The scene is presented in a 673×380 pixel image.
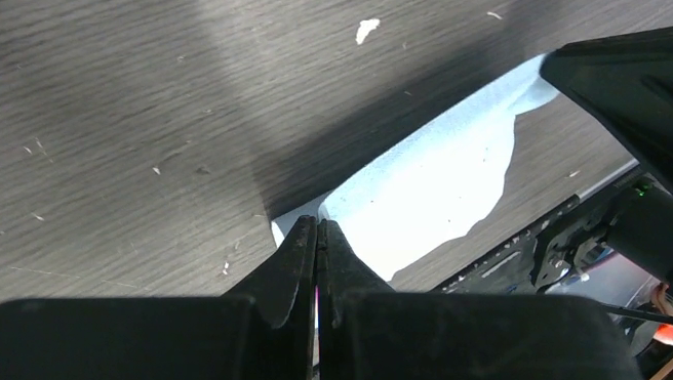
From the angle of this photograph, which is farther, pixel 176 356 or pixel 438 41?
pixel 438 41

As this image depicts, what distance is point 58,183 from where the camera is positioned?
12.1 cm

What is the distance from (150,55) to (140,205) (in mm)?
49

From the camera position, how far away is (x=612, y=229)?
0.375m

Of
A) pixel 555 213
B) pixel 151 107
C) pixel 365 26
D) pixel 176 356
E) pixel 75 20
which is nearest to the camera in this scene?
pixel 176 356

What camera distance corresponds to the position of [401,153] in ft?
0.616

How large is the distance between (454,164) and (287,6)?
0.123 meters

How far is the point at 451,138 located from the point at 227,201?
104mm

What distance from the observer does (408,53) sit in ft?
0.545

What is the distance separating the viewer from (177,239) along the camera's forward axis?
15.6cm

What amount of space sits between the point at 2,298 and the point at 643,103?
0.222 meters

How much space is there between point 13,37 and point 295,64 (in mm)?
76

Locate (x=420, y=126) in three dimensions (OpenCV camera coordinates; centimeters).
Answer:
(3.6, -2.8, 19.4)

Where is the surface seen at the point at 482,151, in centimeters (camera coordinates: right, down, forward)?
(7.4, -2.0, 22.7)

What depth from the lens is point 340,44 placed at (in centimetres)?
14.7

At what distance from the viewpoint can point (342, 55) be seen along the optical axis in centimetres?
14.9

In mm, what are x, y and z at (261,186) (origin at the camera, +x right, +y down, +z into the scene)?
(-28, -1, 163)

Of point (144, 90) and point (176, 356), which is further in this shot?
point (144, 90)

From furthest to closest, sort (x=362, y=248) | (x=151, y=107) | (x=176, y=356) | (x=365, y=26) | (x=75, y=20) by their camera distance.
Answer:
(x=362, y=248)
(x=365, y=26)
(x=151, y=107)
(x=75, y=20)
(x=176, y=356)

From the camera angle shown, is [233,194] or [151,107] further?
[233,194]

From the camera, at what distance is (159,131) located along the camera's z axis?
12.9 cm

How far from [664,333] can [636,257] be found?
1.805ft

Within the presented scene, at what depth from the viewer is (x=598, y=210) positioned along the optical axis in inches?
14.10
